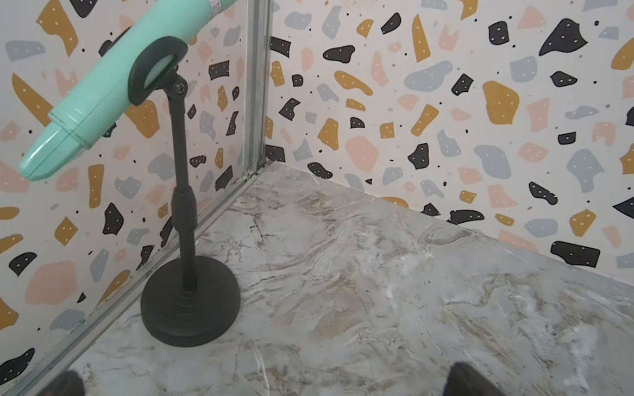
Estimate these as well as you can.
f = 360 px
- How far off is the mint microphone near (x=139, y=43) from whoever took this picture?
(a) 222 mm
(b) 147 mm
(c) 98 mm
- a
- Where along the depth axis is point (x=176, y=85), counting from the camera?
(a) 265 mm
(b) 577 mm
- a
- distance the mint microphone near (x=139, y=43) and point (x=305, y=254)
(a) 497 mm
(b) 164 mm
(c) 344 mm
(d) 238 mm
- c
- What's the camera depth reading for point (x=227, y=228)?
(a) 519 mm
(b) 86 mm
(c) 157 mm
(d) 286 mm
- a
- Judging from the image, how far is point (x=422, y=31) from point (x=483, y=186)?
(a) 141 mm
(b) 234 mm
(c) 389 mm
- b
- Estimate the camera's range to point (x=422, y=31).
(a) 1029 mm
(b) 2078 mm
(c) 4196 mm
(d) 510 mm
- d
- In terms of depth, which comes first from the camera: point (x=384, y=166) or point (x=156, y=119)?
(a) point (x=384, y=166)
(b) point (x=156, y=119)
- b
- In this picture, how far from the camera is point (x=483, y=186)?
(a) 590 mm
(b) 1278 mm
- a
